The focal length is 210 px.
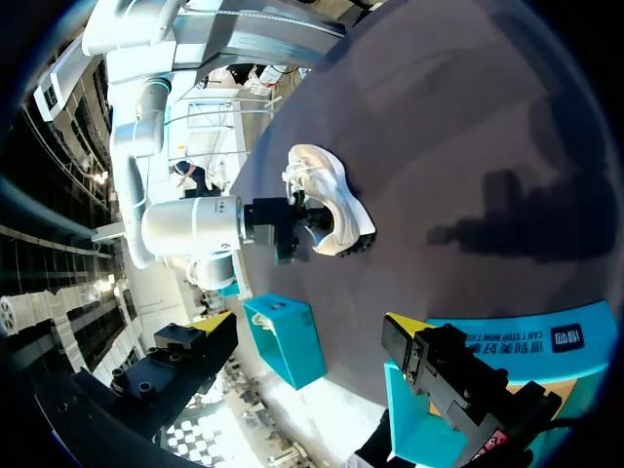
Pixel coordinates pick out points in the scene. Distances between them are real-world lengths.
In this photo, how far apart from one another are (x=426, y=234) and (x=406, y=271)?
0.268 feet

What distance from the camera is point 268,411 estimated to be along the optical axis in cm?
707.4

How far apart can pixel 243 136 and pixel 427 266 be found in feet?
10.822

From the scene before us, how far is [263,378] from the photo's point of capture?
5.215 m

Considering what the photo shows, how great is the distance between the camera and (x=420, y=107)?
0.823 ft

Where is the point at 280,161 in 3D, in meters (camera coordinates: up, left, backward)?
(0.254, 0.098, -0.640)

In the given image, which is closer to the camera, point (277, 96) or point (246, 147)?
point (277, 96)

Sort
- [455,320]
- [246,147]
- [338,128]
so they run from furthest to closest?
[246,147] → [338,128] → [455,320]

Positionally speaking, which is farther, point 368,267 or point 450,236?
point 368,267

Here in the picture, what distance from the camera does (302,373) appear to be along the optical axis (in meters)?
0.594

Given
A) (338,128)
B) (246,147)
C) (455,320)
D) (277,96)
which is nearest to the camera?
(455,320)

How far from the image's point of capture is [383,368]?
0.418 m

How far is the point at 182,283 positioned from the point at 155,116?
23.770 feet

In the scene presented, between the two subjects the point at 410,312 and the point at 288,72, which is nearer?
the point at 410,312

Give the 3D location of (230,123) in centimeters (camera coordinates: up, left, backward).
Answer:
(194.9, 134.6, -291.0)

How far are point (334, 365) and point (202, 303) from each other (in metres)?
7.378

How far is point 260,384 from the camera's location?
5.915 meters

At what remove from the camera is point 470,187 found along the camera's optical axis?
224mm

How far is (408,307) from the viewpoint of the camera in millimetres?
349

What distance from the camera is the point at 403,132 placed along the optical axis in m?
0.292

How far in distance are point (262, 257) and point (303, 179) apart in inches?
23.61

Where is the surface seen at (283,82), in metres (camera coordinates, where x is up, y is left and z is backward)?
(1.753, 0.303, -1.815)

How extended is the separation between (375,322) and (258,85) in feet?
8.597
